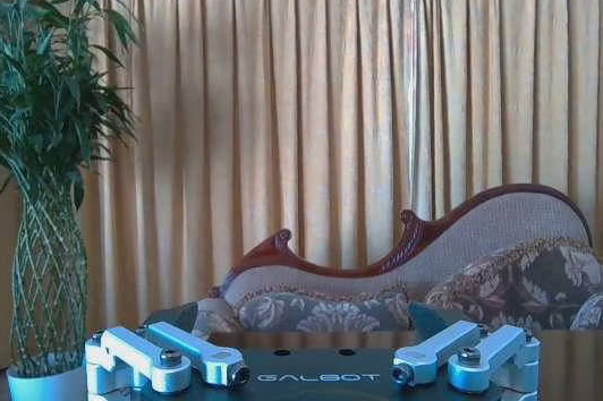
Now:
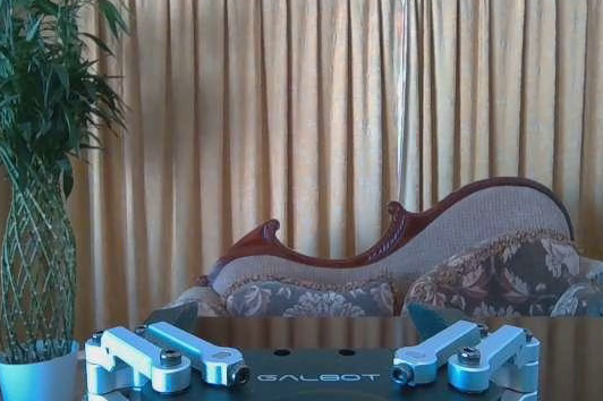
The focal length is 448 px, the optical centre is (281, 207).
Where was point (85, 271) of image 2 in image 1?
[96, 282]
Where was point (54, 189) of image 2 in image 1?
[65, 201]
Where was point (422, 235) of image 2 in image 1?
[436, 243]
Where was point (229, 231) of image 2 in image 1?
[240, 241]
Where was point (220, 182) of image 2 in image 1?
[230, 192]
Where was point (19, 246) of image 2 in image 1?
[31, 258]
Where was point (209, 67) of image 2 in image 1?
[218, 77]
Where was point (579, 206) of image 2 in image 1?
[596, 212]
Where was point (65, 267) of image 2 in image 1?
[76, 280]
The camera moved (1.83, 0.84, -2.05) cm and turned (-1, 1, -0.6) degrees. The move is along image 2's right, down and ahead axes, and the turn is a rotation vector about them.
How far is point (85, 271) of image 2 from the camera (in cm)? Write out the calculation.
Same point in image 1: (96, 282)
Lens distortion: small
With the camera's turn undone = (96, 282) rotated by (1, -1, 0.6) degrees = (87, 273)
Shift in x = 87 - 85 = 2 px, too small to triangulate
Depth ≈ 258.7 cm
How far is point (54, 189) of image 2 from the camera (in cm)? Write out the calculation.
Same point in image 1: (65, 201)
Lens distortion: small
With the camera's turn undone = (65, 201) rotated by (1, -1, 0.6) degrees = (55, 191)
Shift in y = 191 - 189 = 2 px, too small to triangulate
Depth ≈ 194.4 cm
